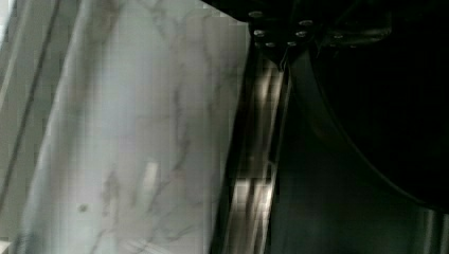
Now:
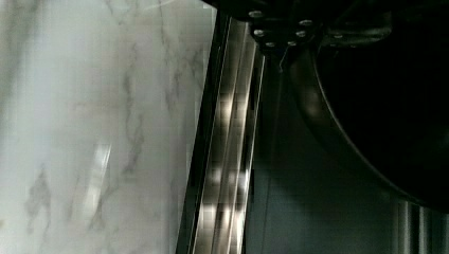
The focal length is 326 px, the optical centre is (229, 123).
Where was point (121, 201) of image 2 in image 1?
[172, 192]
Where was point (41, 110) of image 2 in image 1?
[112, 122]
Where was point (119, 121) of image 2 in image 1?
[170, 128]
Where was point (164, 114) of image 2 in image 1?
[206, 122]
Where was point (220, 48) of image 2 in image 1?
[253, 64]
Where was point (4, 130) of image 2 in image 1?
[86, 138]
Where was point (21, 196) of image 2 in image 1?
[99, 187]
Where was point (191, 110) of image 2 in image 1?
[228, 117]
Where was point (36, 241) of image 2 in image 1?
[110, 221]
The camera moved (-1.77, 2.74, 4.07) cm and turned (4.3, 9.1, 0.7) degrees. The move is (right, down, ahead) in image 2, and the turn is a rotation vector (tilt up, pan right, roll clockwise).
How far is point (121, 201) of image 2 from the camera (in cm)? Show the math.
Same point in image 1: (172, 192)
Lens distortion: small
Corrected for the turn = (172, 192) rotated by (-4.3, -9.1, -0.7) degrees = (116, 223)
Disparity in y = 223 - 201 = 22 px
Pixels from centre = 223 - 123 = 100 px
Depth = (focal length * move down - pixels from centre * move ahead) / disparity = (326 * 2.74 - 100 * 4.07) / 22 = (893.24 - 407) / 22 = 486.24 / 22 = 22.1 cm
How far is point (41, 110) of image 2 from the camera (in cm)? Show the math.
Same point in image 1: (112, 122)
Lens distortion: small
Corrected for the turn = (112, 122) rotated by (-4.3, -9.1, -0.7) degrees = (49, 149)
Disparity in y = 149 - 110 = 39 px
Pixels from centre = 149 - 123 = 26 px
Depth = (focal length * move down - pixels from centre * move ahead) / disparity = (326 * 2.74 - 26 * 4.07) / 39 = (893.24 - 105.82) / 39 = 787.42 / 39 = 20.2 cm
